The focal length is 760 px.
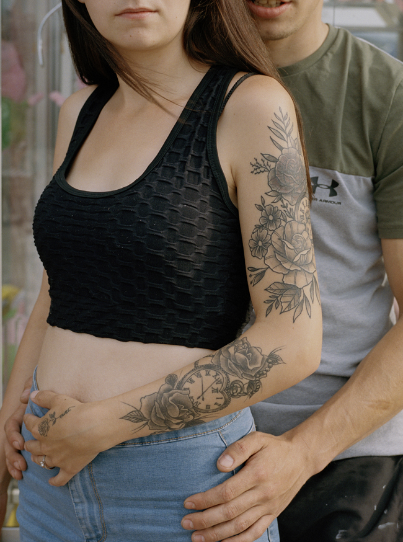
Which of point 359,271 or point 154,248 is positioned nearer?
point 154,248

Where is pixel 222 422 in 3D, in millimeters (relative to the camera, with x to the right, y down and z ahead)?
(31, 216, 1109)

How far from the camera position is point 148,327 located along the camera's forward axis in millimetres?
1076

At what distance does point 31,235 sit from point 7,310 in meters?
0.21

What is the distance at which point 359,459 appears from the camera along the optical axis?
4.71ft

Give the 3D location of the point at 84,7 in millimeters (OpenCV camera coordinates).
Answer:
(-201, -451, 1291)

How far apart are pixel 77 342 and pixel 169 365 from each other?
0.16m

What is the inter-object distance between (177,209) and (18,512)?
59 centimetres

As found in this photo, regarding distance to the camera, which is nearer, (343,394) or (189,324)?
(189,324)

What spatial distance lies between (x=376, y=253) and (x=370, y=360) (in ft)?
0.67

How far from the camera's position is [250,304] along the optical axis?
3.76 ft

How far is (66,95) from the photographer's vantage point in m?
2.08

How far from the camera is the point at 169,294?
1.06 meters

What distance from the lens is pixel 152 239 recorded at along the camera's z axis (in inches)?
40.8

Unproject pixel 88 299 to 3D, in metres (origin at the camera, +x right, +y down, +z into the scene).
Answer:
(-0.16, 0.04, 1.12)

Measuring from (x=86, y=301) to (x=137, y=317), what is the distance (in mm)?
95

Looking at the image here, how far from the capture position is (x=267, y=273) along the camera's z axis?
104cm

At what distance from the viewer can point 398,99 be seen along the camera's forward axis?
1.35 metres

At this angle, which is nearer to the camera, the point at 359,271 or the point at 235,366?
the point at 235,366

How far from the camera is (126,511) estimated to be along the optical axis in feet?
3.55

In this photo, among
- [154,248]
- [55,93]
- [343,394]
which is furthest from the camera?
[55,93]

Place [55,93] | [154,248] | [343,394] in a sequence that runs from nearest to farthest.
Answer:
[154,248] < [343,394] < [55,93]

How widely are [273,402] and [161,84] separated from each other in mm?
626
